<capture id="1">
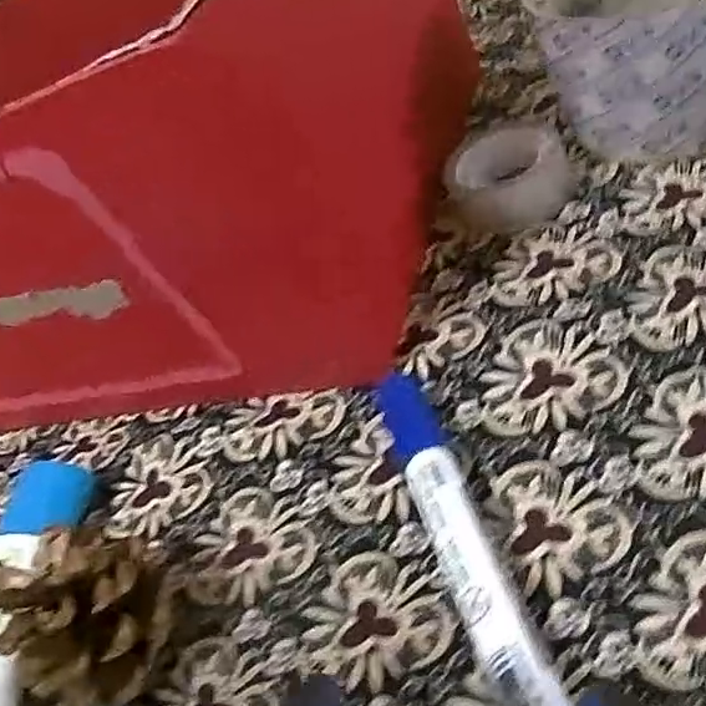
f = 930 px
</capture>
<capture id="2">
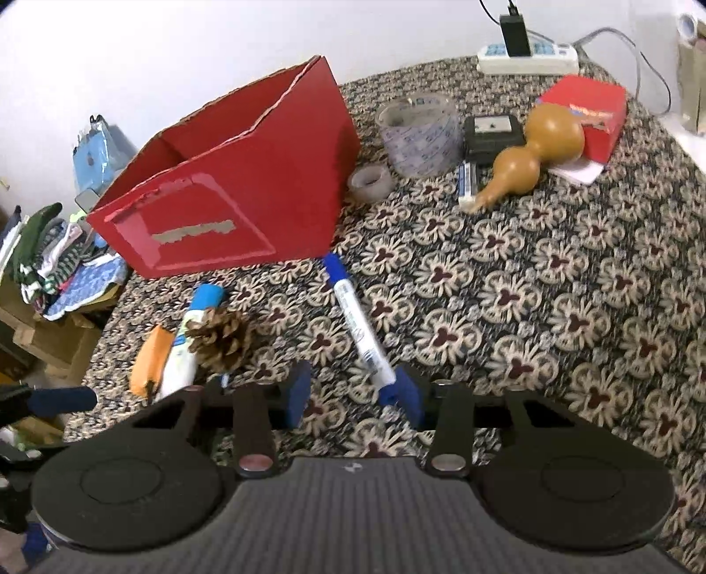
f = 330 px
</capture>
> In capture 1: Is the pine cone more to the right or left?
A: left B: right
A
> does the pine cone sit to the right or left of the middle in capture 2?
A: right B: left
B
